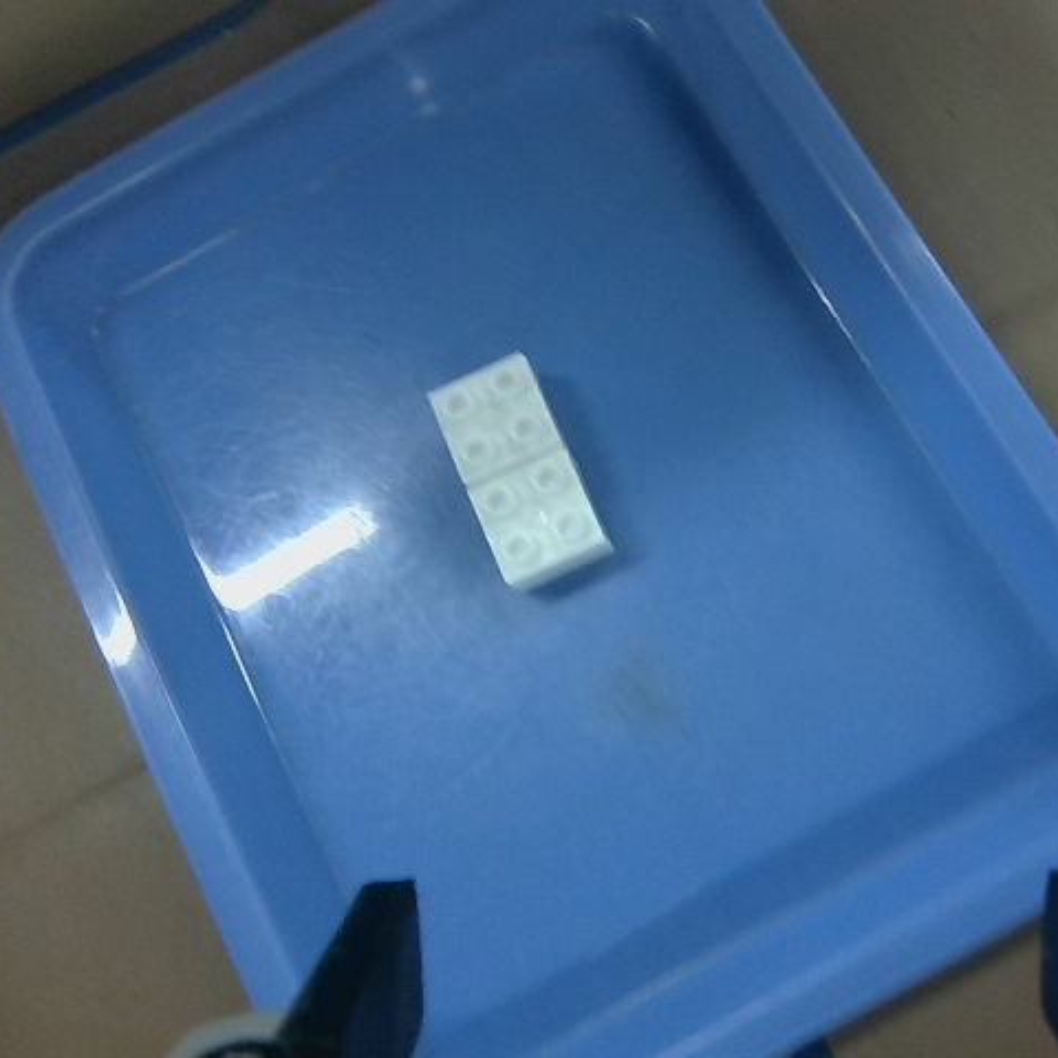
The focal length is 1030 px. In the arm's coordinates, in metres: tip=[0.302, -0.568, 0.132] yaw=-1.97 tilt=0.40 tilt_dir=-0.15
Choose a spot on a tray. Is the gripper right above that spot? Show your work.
Tray: at (713, 787)
Going straight down, the gripper lands at: (747, 860)
Error right in the image ≈ -0.009 m
Error up in the image ≈ 0.020 m
Image right, in the arm's axes = (cos(yaw), sin(yaw)) = (cos(-1.97), sin(-1.97)) = (-0.389, -0.921)
Image up, in the arm's axes = (-sin(yaw), cos(yaw)) = (0.921, -0.389)
Move = error right × image right + error up × image up = -0.009 × (-0.389, -0.921) + 0.020 × (0.921, -0.389) = (0.022, 0.001) m
Target = tip + move = (0.302, -0.568) + (0.022, 0.001) = (0.324, -0.567) m
Distance to move = √(0.022² + 0.001²) = 0.022 m
Lined up (within 0.02 m)? 0.022 ≥ 0.02, so no
